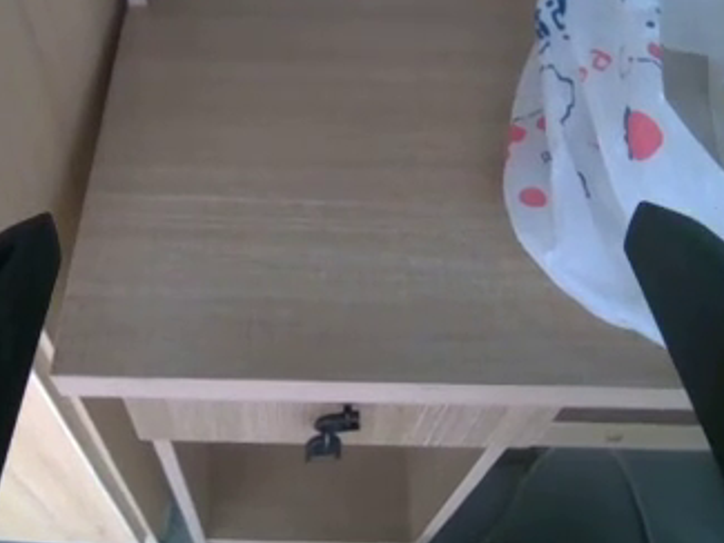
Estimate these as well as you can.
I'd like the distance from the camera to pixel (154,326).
42.3 cm
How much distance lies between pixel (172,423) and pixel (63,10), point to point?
28.6 cm
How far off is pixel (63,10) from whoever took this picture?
45.4 cm
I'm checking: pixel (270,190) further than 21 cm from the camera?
yes
